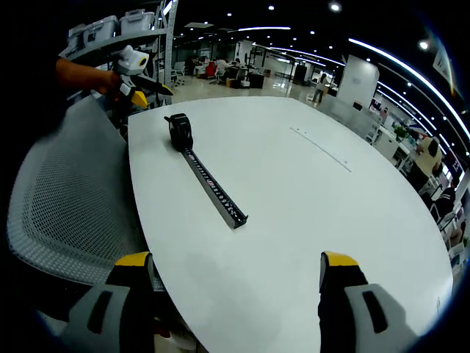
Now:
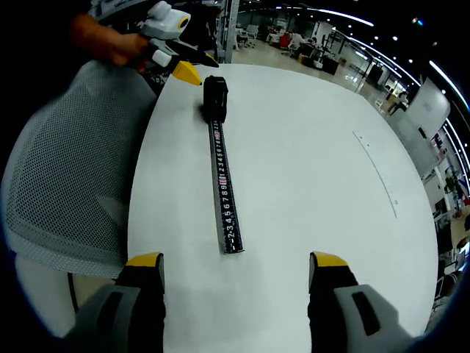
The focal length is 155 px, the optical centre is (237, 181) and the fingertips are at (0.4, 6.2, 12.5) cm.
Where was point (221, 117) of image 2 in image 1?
[189, 144]
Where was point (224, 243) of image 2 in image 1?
[231, 221]
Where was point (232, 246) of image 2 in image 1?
[237, 220]
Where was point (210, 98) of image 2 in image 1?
[176, 132]
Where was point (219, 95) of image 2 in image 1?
[186, 128]
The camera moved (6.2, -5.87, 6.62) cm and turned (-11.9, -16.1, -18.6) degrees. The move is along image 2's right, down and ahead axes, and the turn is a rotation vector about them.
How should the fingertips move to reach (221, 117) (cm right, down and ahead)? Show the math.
Match in image 1: (189, 144)
Lens distortion: small
With the camera's turn undone = (189, 144) rotated by (11.9, 16.1, 18.6) degrees = (252, 103)
Shift in x = 252 - 221 = 31 px
Pixels from centre = 252 - 237 = 15 px
Depth = (focal length × move right - pixels from centre × move ahead) / shift = (155 × 6.2 - 15 × 6.62) / 31 = (961 - 99.3) / 31 = 861.7 / 31 = 27.8 cm
Right of the camera ≈ -3.0 cm
Down from the camera ≈ -12.3 cm
From the fingertips = (right, down, depth) - fingertips = (-3.0, -12.3, 27.8) - (0.4, 6.2, 12.5) = (-3.4, -18.5, 15.3) cm
Between the fingers? no
